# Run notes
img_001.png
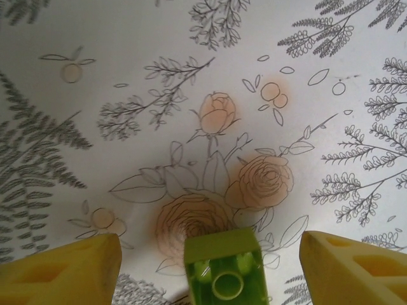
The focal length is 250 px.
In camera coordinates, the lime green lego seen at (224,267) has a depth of 10.1 cm.
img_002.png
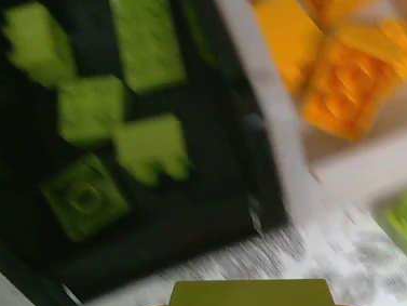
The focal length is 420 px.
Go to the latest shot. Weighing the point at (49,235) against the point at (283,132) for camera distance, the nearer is the point at (283,132).
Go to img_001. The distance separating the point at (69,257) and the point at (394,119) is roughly 14.6 cm.
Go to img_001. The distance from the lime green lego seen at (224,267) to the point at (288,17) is 11.0 cm.
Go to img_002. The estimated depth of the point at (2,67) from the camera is 22.8 cm.
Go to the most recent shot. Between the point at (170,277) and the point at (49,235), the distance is 6.4 cm.
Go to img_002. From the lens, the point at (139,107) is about 24.6 cm away.
